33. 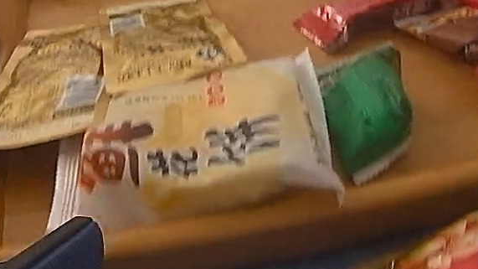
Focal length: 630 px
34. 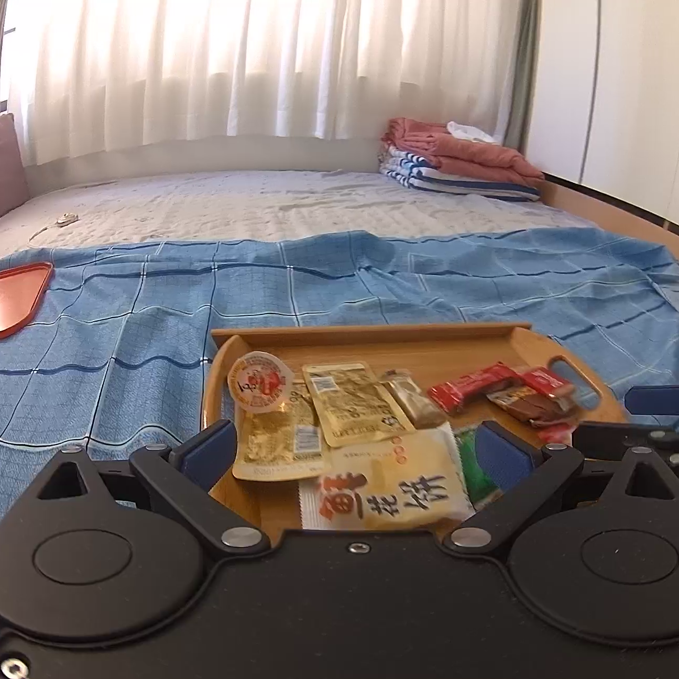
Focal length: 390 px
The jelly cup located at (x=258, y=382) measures 5.1 cm across.
